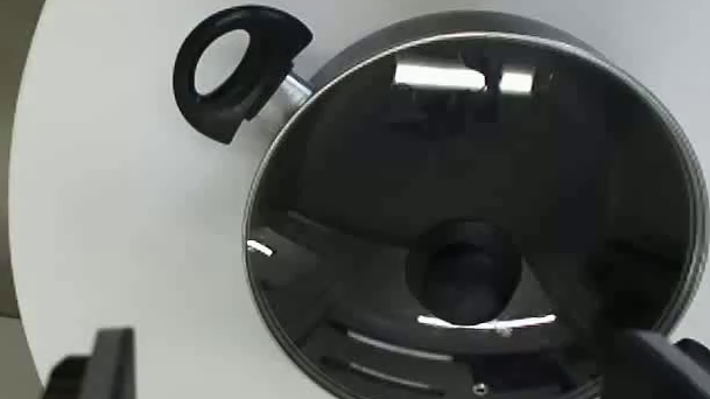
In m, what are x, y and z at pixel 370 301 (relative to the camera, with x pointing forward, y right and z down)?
(0.621, 0.010, 0.074)

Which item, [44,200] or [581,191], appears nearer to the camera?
[581,191]

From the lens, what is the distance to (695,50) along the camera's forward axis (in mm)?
575

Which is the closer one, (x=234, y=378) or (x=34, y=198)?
(x=34, y=198)

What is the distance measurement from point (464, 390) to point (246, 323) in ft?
0.594

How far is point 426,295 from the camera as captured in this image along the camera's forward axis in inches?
18.81

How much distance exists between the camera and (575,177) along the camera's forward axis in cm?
57.9

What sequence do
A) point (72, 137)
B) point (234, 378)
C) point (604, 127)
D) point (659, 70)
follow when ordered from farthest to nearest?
point (234, 378) → point (72, 137) → point (659, 70) → point (604, 127)

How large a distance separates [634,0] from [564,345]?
0.225 metres

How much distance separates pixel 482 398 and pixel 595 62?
222 mm

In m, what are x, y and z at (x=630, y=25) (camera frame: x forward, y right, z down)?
(0.571, 0.164, -0.105)

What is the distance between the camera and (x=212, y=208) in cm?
63.4

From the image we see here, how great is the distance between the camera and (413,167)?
0.596 m

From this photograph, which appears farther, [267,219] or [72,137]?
[72,137]

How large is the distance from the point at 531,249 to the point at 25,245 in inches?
15.07

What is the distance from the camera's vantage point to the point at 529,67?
536mm

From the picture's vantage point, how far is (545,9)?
570 millimetres

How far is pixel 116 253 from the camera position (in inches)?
25.67

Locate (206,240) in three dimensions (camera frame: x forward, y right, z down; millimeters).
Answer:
(644, -113, 31)

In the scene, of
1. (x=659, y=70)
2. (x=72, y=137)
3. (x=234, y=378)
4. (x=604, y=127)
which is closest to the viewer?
(x=604, y=127)

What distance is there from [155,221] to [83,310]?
10.7 centimetres

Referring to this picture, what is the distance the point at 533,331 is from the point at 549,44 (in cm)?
20.7

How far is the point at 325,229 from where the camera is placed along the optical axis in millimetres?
614
